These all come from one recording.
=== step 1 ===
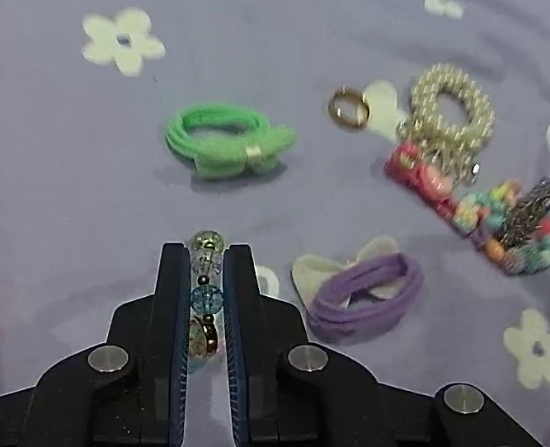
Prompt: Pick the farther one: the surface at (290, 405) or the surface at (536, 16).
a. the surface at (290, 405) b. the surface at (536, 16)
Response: b.

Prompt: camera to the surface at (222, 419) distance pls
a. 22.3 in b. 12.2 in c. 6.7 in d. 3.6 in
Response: c.

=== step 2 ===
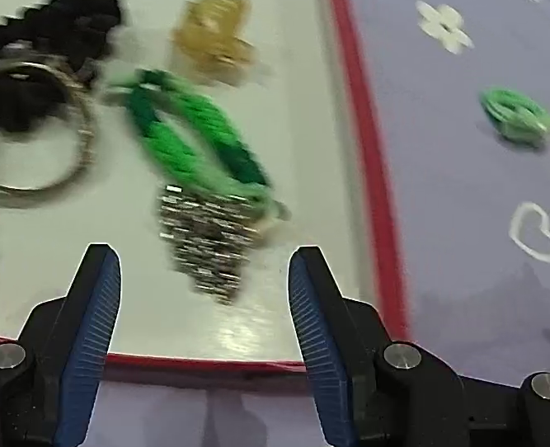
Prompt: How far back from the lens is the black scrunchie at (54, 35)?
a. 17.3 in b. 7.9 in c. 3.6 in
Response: b.

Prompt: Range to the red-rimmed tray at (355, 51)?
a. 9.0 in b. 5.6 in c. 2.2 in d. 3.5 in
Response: a.

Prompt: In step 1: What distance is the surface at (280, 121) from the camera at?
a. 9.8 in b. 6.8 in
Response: a.

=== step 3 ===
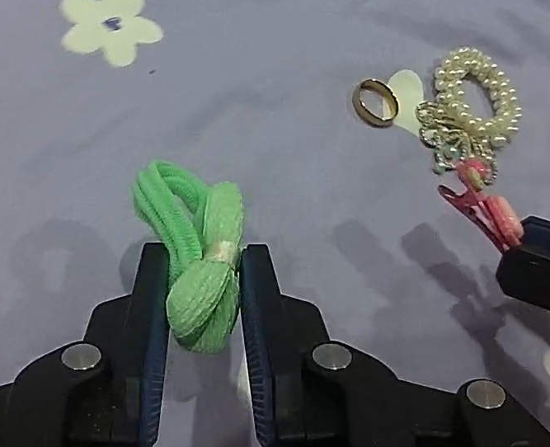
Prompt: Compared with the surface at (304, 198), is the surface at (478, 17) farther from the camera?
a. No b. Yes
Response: b.

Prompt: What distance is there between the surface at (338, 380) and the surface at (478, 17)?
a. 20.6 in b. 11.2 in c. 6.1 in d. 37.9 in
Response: b.

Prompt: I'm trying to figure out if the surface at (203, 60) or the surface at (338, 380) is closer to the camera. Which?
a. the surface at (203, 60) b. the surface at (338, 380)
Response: b.

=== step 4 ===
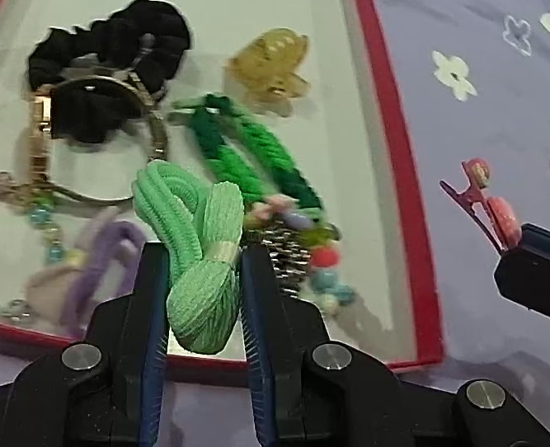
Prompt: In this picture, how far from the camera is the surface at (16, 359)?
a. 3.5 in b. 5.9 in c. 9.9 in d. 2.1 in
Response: b.

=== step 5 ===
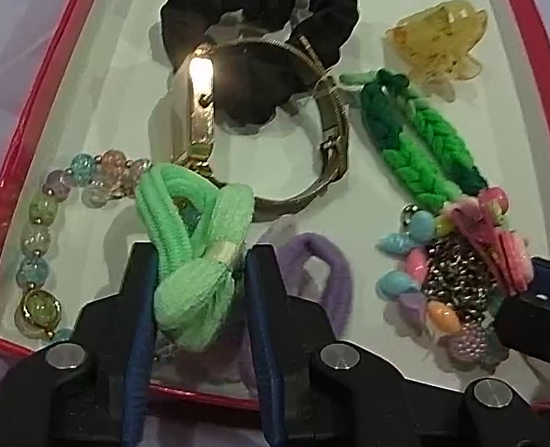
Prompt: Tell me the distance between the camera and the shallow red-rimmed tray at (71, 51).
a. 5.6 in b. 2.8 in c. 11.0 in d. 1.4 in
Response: a.

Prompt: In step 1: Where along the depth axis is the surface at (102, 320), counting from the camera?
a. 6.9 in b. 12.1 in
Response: a.

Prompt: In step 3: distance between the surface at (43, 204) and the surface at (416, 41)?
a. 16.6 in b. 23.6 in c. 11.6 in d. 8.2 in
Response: d.

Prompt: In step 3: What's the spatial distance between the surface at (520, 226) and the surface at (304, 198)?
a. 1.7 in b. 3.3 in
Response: b.

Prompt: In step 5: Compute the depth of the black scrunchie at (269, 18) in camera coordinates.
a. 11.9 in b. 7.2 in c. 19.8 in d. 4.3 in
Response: b.

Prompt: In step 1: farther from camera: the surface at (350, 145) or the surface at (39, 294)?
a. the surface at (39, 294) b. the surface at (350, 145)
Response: b.

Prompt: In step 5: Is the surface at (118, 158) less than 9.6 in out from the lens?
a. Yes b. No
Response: a.

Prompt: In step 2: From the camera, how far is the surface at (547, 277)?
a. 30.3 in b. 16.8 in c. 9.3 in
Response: c.

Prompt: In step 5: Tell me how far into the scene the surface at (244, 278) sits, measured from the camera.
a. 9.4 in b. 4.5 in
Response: b.

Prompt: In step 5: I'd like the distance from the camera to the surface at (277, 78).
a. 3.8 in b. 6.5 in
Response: b.

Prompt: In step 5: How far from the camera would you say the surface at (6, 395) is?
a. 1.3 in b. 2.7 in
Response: b.

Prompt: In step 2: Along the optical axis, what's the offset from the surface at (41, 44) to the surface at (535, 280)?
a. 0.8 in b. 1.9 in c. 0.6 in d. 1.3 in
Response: d.

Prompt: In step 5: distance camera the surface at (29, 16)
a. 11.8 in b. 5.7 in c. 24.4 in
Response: b.

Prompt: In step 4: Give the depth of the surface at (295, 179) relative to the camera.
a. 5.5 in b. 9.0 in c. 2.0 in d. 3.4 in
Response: b.

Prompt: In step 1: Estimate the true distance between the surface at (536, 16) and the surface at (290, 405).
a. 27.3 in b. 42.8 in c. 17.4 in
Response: c.

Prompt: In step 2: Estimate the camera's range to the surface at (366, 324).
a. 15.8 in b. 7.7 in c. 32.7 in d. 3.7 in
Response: d.

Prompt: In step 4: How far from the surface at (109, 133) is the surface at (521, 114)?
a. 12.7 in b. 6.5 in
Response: a.

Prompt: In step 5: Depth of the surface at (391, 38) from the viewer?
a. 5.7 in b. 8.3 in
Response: b.

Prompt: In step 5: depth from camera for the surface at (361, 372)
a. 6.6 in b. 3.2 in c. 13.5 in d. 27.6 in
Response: b.

